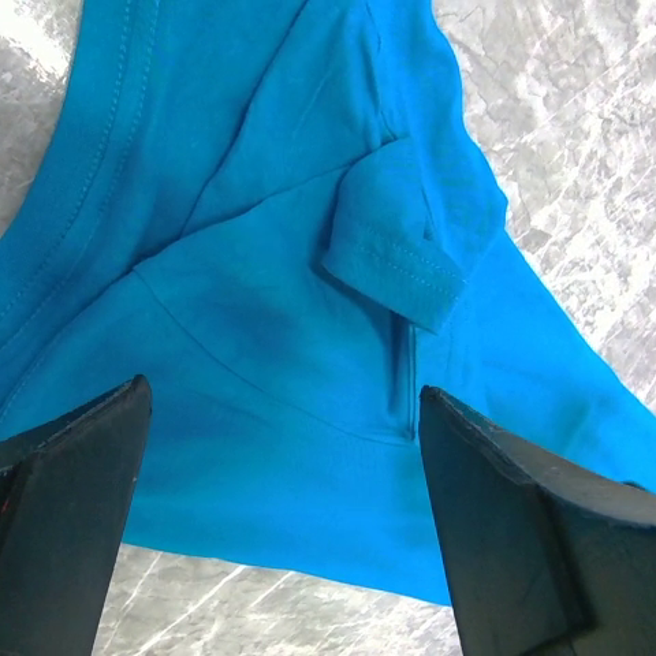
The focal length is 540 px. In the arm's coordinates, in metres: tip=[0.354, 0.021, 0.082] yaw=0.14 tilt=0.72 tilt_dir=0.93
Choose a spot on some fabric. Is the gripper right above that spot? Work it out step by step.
Fabric: pixel (258, 224)
Where the gripper would land: (204, 325)
Error right in the picture ≈ 0.023 m
Error up in the picture ≈ 0.035 m
Picture right, in the arm's axes = (cos(yaw), sin(yaw)) = (cos(0.14), sin(0.14)) = (0.990, 0.140)
Picture up, in the arm's axes = (-sin(yaw), cos(yaw)) = (-0.140, 0.990)
Move = error right · picture right + error up · picture up = 0.023 · (0.990, 0.140) + 0.035 · (-0.140, 0.990) = (0.018, 0.038) m
New position = tip + move = (0.354, 0.021) + (0.018, 0.038) = (0.372, 0.059) m
Distance to move = √(0.018² + 0.038²) = 0.042 m
Lined up (within 0.02 m)? 0.042 ≥ 0.02, so no
